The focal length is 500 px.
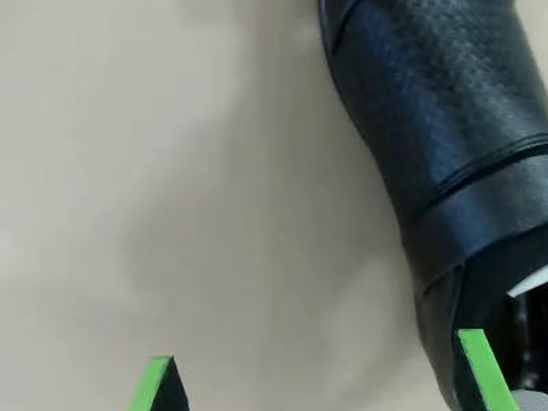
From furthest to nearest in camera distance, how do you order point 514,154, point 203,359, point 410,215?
1. point 203,359
2. point 410,215
3. point 514,154

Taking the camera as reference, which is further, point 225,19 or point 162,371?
point 225,19

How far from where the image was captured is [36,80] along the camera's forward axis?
203 mm

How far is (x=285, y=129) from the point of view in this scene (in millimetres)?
220

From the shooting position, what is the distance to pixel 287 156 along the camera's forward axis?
0.223 meters

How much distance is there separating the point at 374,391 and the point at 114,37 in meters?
0.229

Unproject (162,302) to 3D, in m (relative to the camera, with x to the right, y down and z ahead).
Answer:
(-0.056, 0.047, 0.239)

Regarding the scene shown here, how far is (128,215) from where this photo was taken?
225mm

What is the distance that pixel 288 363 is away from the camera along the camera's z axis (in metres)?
0.256

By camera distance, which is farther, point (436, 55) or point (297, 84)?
point (297, 84)

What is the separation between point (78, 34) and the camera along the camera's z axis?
0.653ft

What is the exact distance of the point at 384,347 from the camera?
0.848ft

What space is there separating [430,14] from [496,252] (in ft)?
0.283

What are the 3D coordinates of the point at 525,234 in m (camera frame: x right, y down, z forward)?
(0.080, 0.009, 0.144)

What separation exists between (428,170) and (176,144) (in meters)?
0.111

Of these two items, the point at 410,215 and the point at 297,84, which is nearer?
the point at 410,215

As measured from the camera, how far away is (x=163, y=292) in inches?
9.37

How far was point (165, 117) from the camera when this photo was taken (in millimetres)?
213

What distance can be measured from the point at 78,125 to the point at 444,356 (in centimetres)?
18.1

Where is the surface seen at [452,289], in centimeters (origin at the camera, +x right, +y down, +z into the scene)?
(6.0, 2.8, 15.9)

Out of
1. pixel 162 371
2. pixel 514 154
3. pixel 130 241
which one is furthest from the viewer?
pixel 130 241

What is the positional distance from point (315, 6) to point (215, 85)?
5.6 cm
